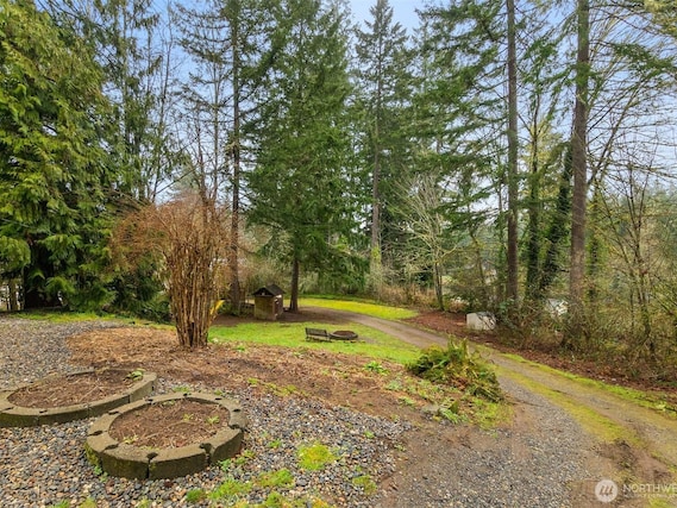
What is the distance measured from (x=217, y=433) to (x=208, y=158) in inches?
234

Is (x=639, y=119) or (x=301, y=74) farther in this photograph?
(x=301, y=74)

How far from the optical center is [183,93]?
1248 cm

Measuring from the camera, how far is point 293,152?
12739 mm

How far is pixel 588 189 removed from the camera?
8.25m

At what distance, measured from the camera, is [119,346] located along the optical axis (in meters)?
5.51

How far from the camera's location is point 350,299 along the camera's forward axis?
20.1 meters

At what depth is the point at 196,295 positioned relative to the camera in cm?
552

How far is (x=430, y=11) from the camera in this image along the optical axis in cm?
1109

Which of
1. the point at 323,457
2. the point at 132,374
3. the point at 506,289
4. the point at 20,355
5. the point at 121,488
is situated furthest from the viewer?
the point at 506,289

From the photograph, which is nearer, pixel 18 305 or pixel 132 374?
pixel 132 374

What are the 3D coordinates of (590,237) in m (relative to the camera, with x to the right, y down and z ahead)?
(6.05, -0.40, 8.93)

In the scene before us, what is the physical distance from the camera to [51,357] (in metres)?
4.94

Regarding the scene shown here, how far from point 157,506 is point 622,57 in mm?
10382

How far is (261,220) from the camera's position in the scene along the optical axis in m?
13.5

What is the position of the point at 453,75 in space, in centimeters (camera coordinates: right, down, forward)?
(339, -527, 1079)

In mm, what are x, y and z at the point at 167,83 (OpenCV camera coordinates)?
(-6323, -6266, 12998)

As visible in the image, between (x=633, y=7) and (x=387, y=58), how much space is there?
1589 centimetres

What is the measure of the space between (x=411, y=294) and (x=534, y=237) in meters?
7.53

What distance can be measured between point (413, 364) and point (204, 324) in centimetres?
343

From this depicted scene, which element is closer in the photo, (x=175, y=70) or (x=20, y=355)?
(x=20, y=355)

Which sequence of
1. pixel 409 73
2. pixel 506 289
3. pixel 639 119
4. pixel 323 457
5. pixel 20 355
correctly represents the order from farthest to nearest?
pixel 409 73 > pixel 506 289 > pixel 639 119 > pixel 20 355 > pixel 323 457

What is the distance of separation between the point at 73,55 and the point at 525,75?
1139cm
